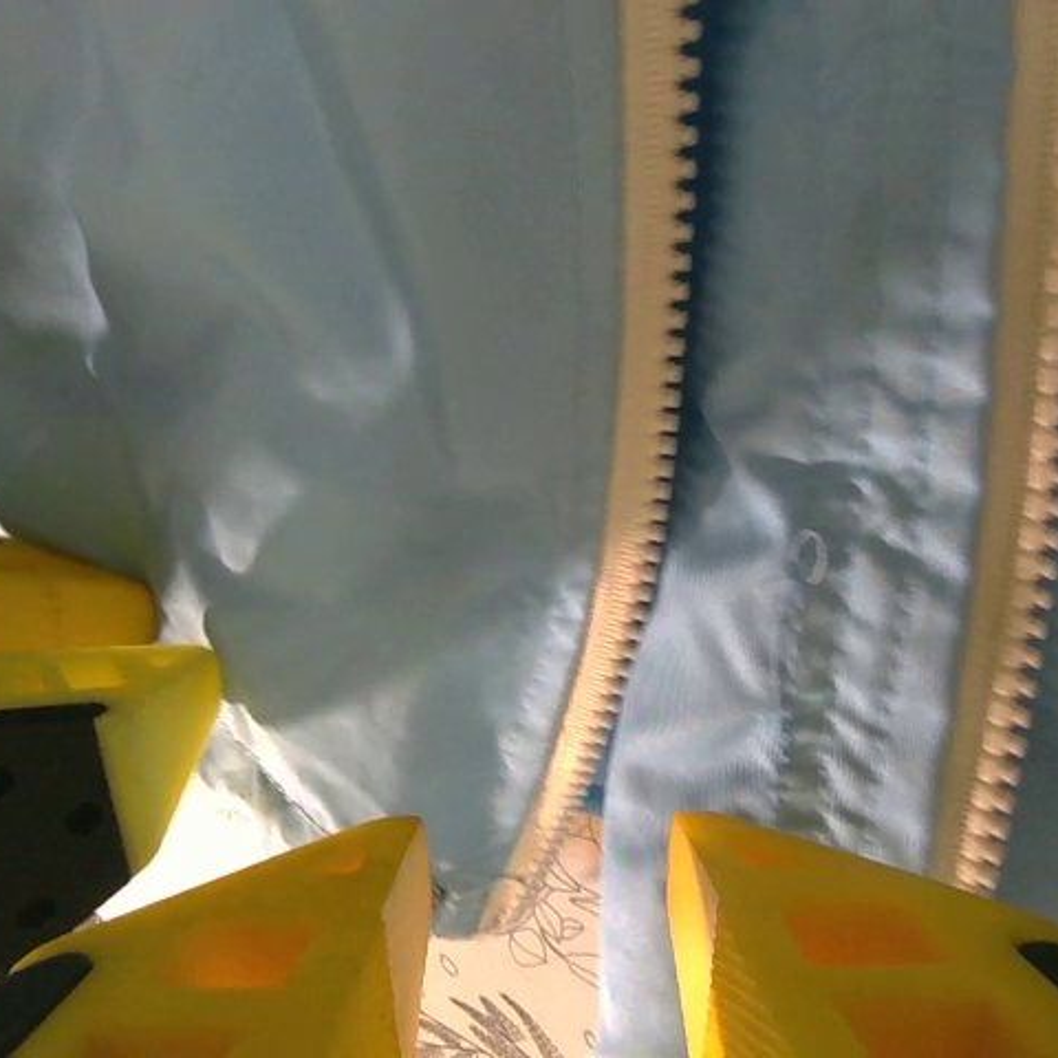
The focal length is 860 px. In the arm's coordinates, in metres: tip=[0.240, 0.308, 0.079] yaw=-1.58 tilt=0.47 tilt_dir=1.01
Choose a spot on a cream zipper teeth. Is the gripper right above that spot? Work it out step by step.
Cream zipper teeth: pixel (1054, 104)
Where the gripper would land: (661, 700)
Gap right in the image ≈ 0.044 m
Gap up in the image ≈ 0.078 m
Image right, in the arm's axes = (cos(yaw), sin(yaw)) = (cos(-1.58), sin(-1.58)) = (-0.009, -1.000)
Image up, in the arm's axes = (-sin(yaw), cos(yaw)) = (1.000, -0.009)
Move = gap right · image right + gap up · image up = 0.044 · (-0.009, -1.000) + 0.078 · (1.000, -0.009) = (0.078, -0.045) m
New position = tip + move = (0.240, 0.308) + (0.078, -0.045) = (0.318, 0.263) m
Length of the move = √(0.078² + (-0.045)²) = 0.090 m
Lined up (within 0.02 m)? 0.090 ≥ 0.02, so no
